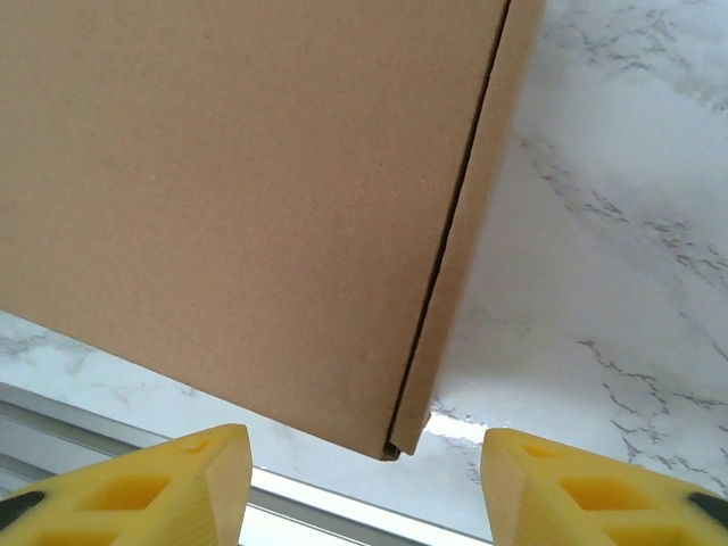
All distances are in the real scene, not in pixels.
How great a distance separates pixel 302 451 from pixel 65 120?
0.525 ft

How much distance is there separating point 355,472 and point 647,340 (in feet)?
0.406

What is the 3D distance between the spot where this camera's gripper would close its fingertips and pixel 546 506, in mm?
40

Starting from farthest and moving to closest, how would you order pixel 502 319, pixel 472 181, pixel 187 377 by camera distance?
pixel 502 319
pixel 187 377
pixel 472 181

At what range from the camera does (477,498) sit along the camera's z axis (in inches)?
6.85

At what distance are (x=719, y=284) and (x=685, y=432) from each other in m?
0.052

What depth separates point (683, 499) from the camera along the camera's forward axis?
2.46 inches

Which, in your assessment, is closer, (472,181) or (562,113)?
(472,181)

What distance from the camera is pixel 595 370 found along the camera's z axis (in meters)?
0.161

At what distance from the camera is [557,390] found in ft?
0.542

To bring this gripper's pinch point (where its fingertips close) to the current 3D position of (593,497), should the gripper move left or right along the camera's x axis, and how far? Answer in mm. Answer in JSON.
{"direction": "right", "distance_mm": 36}

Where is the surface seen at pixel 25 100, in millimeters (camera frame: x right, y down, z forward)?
(-127, -66, 166)

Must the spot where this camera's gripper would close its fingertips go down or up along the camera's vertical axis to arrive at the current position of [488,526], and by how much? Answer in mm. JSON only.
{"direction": "down", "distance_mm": 61}

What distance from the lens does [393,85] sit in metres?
0.126

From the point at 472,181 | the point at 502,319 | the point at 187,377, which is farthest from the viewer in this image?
the point at 502,319

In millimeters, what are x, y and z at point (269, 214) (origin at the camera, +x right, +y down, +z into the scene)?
(-29, -19, 137)

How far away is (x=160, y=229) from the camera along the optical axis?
15.0cm

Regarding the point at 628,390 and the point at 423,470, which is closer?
the point at 628,390

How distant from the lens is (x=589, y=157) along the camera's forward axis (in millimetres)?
161

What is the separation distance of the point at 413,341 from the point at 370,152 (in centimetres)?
5.5

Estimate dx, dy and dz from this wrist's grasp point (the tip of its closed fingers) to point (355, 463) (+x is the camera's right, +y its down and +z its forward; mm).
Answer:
(-4, 43, 95)

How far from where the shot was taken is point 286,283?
0.444 feet

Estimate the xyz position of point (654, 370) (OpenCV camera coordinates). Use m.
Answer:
(0.102, 0.033, 0.156)

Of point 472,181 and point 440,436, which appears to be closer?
point 472,181

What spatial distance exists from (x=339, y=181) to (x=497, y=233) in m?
0.071

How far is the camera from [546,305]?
16.6cm

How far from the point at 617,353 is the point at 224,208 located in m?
0.145
